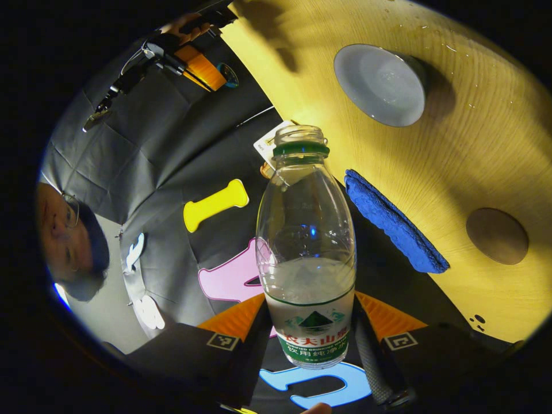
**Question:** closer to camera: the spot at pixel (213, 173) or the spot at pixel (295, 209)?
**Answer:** the spot at pixel (295, 209)

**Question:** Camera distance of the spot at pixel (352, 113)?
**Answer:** 21.8 cm

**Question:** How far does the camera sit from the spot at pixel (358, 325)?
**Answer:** 9.0 cm

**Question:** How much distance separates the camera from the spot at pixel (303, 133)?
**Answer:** 9.7 cm

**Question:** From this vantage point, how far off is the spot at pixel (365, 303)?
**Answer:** 10.2 cm

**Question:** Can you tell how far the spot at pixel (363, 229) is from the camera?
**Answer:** 45.6 cm

